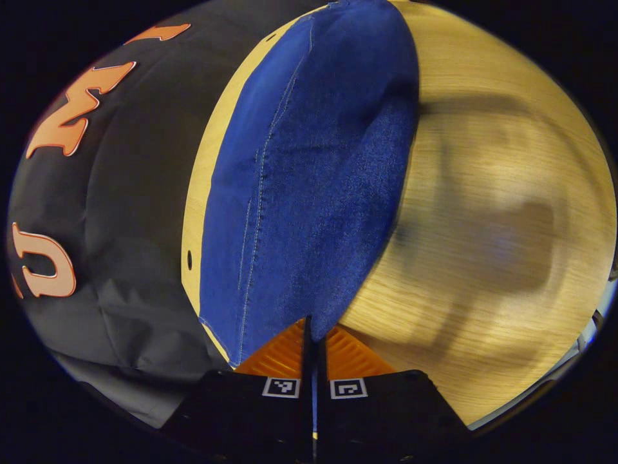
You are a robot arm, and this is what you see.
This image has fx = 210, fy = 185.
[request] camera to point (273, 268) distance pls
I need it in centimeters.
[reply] It's 18.0 cm away.
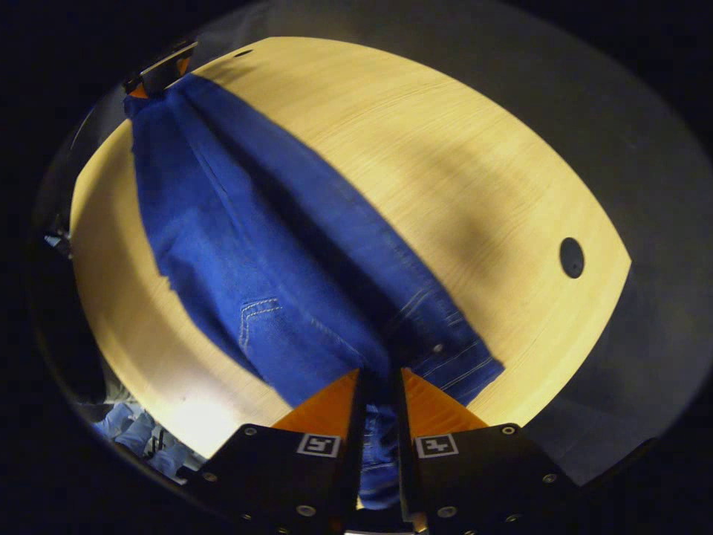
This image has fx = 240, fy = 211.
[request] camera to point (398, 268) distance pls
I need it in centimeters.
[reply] It's 18.7 cm away.
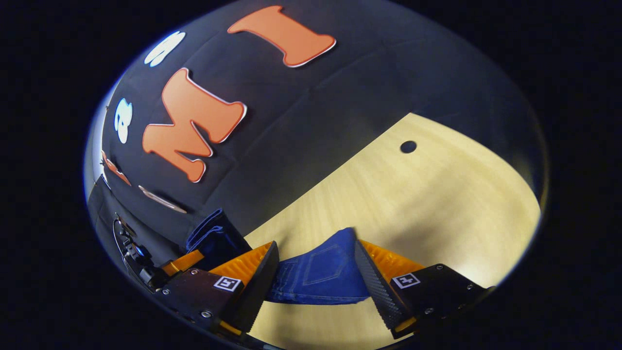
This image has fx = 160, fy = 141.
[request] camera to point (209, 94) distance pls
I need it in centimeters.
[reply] It's 28.5 cm away.
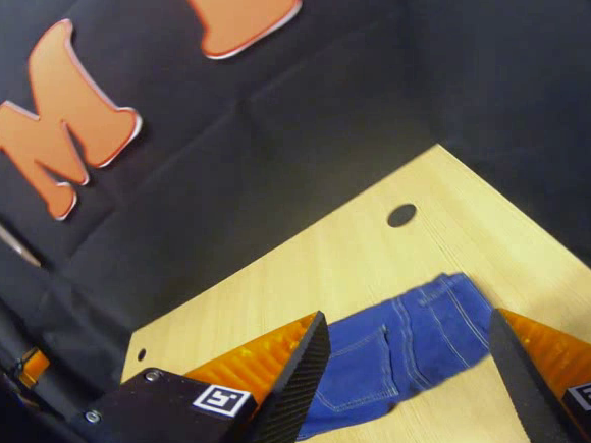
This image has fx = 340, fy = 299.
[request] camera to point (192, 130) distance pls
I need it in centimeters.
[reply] It's 50.5 cm away.
